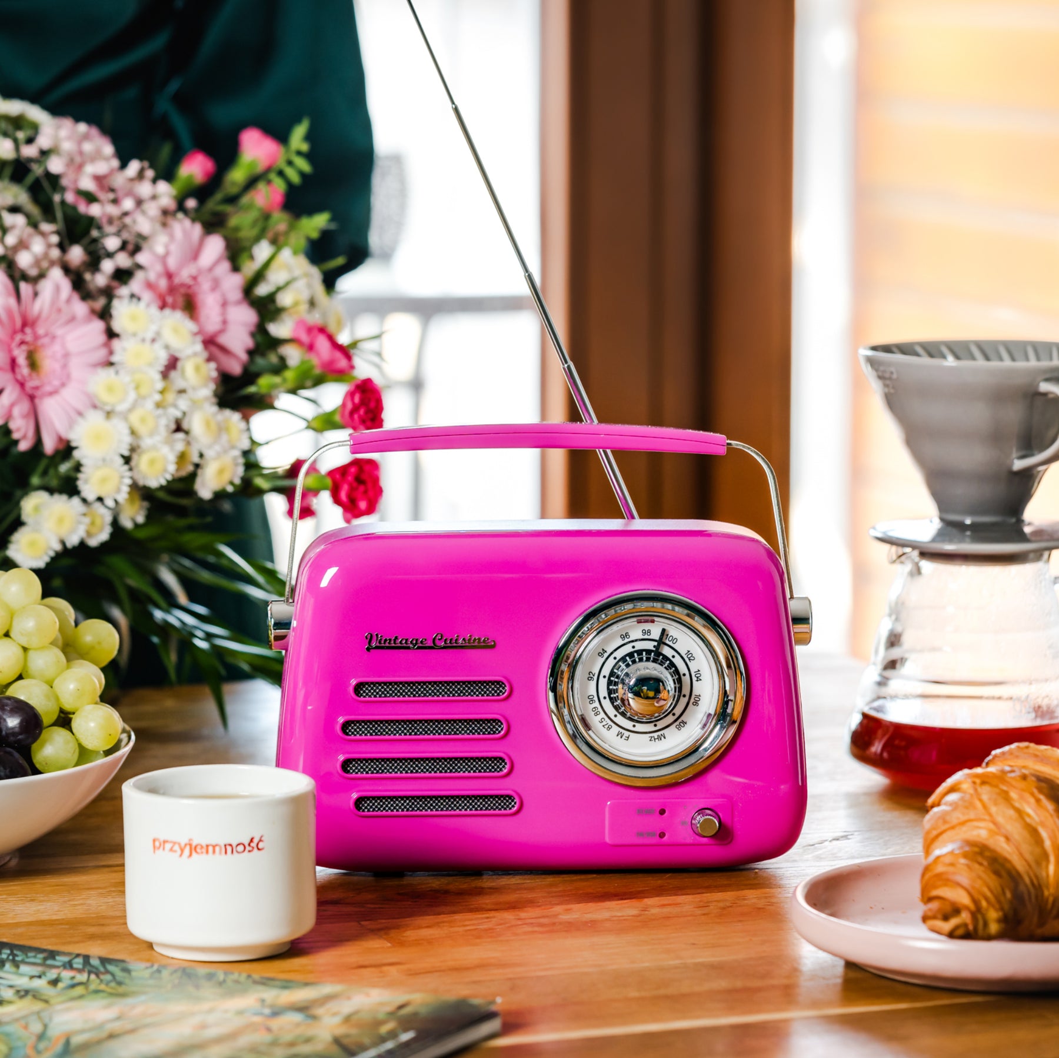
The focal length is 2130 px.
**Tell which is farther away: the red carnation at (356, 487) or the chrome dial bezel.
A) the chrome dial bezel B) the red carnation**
B

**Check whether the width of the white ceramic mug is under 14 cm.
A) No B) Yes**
B

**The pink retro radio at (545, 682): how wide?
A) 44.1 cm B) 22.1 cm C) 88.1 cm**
B

